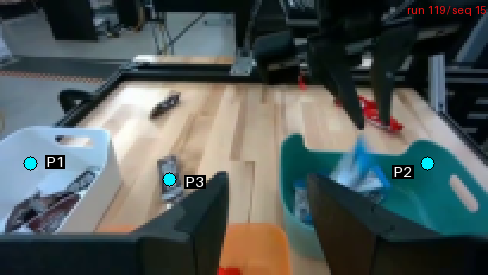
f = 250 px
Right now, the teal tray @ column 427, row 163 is 29.7 cm from the gripper tips.
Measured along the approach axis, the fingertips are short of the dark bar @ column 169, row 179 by 21.5 cm.
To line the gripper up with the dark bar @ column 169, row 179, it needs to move 12.0 cm left.
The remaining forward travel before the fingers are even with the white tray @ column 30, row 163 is 21.6 cm.
